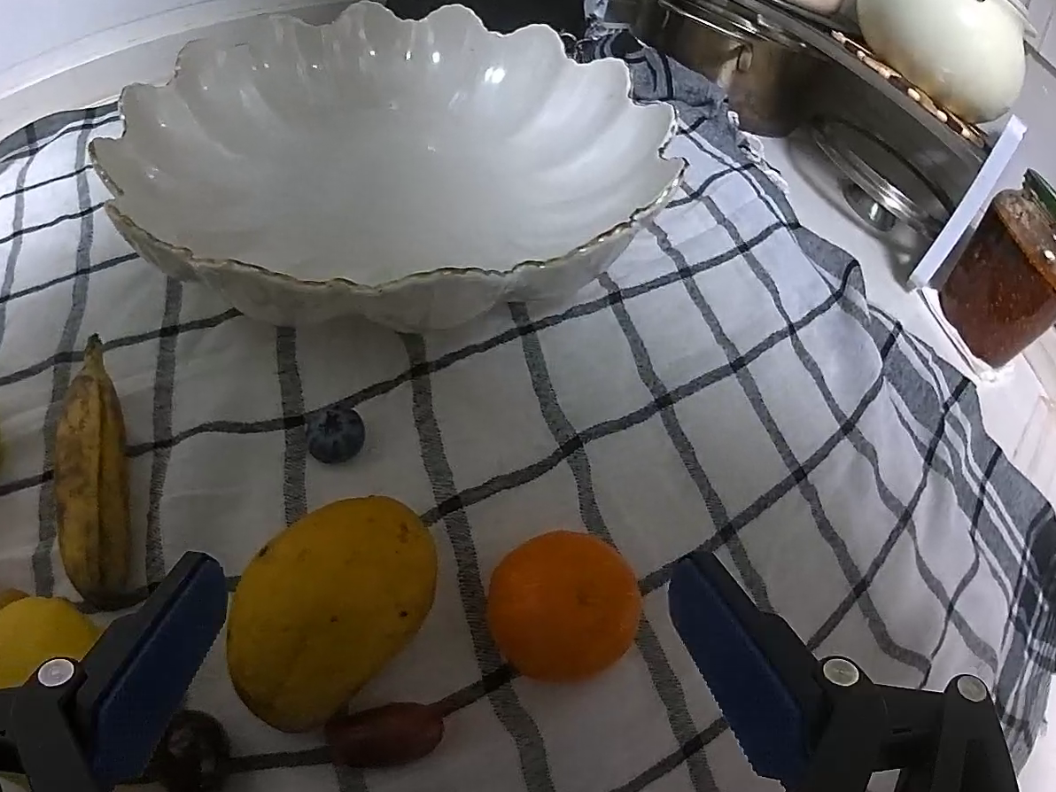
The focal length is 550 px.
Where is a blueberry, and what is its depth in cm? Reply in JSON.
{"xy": [336, 436], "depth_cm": 18.6}
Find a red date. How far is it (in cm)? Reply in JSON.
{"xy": [386, 733], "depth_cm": 13.1}
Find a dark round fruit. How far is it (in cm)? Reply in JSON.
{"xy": [192, 753], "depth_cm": 11.8}
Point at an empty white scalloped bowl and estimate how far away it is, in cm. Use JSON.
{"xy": [386, 141], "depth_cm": 30.3}
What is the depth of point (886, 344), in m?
0.243
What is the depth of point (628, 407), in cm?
21.8
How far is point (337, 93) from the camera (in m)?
0.311
